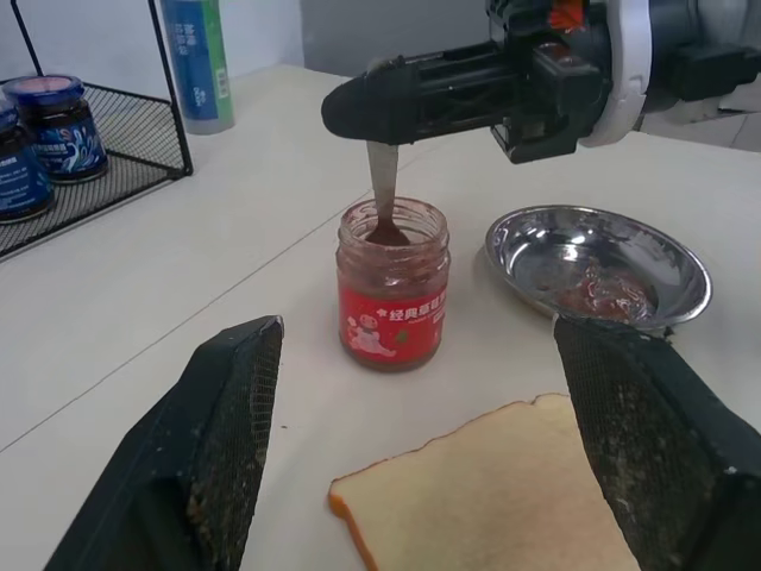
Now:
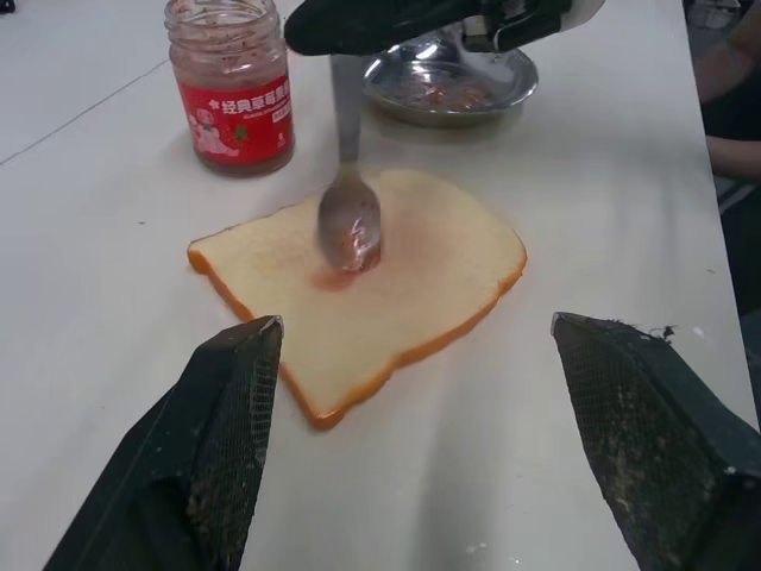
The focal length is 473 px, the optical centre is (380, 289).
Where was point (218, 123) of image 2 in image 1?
[381, 328]
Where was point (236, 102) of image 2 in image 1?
[404, 311]
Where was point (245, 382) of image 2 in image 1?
on the gripper
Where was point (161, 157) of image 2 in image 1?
[308, 340]
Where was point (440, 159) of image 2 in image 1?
hidden
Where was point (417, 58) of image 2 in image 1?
[566, 242]
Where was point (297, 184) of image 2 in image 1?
[448, 390]
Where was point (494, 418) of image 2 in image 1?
out of view
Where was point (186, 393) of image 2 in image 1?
on the gripper
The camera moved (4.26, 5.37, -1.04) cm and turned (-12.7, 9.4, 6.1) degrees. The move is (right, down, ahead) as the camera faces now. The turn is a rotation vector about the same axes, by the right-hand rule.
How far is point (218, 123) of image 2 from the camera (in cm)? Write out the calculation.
Match in image 1: (381, 328)
Lens distortion: small
With the camera's turn undone = (381, 328) rotated by (12.7, -9.4, -6.1) degrees = (301, 226)
Disparity in y = 226 - 123 = 103 px
Pixels from centre = 226 - 289 = -63 px
Depth = (focal length × move down - pixels from centre × move ahead) / disparity = (473 × 5.37 - (-63) × (-1.04)) / 103 = (2540.01 - 65.52) / 103 = 2474.49 / 103 = 24.0 cm
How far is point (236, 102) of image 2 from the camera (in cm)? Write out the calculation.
Match in image 1: (404, 311)
Lens distortion: small
With the camera's turn undone = (404, 311) rotated by (12.7, -9.4, -6.1) degrees = (322, 207)
Disparity in y = 207 - 102 = 105 px
Pixels from centre = 207 - 289 = -82 px
Depth = (focal length × move down - pixels from centre × move ahead) / disparity = (473 × 5.37 - (-82) × (-1.04)) / 105 = (2540.01 - 85.28) / 105 = 2454.73 / 105 = 23.4 cm
